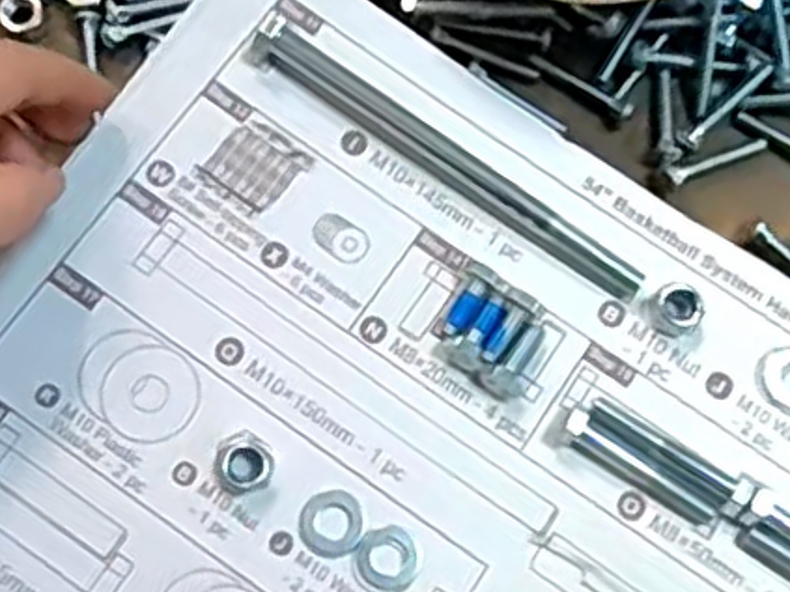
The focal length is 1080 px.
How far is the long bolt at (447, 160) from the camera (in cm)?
35.8
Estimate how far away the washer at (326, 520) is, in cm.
33.0
